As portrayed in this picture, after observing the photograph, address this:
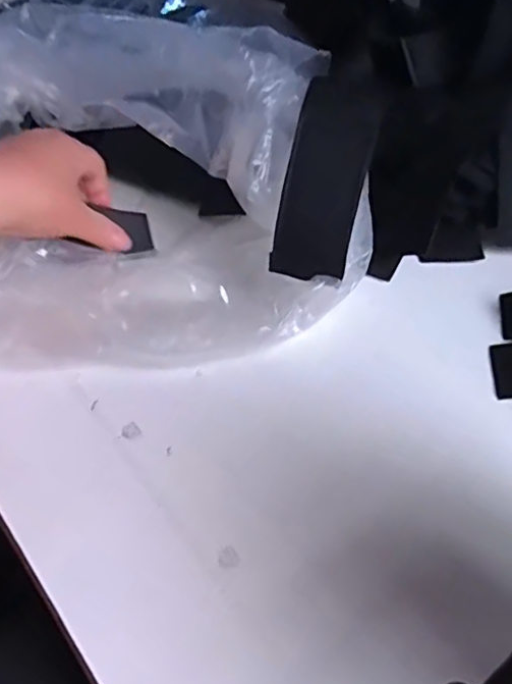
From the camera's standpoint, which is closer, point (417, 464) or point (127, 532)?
point (127, 532)

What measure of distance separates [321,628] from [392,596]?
4.2 cm

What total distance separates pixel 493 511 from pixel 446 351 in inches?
4.87

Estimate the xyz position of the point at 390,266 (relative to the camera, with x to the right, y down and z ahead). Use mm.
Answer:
(105, -59, 479)

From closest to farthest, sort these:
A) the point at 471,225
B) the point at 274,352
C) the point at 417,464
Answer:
1. the point at 417,464
2. the point at 274,352
3. the point at 471,225

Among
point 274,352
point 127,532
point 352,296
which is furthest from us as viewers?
point 352,296

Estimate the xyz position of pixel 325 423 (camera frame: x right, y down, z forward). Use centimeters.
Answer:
(4.4, 5.2, 38.0)

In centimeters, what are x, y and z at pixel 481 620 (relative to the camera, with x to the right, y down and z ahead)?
(11.5, 14.1, 29.9)

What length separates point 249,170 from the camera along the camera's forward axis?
402mm

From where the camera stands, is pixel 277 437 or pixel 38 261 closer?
pixel 277 437

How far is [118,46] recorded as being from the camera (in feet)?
1.488

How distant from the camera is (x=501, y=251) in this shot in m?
0.494

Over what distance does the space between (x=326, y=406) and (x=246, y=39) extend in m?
0.257

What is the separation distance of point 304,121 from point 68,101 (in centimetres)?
18.9

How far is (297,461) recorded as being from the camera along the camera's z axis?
0.361 metres

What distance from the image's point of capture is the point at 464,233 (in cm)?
49.9

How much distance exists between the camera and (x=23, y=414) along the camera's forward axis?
37.4 cm

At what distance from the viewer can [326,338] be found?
0.423 meters

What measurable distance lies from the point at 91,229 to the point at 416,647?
0.341 meters

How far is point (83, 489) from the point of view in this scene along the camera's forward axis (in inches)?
13.47

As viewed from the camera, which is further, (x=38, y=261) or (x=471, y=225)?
(x=471, y=225)

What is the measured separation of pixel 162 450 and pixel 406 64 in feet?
1.398

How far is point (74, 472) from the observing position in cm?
34.9
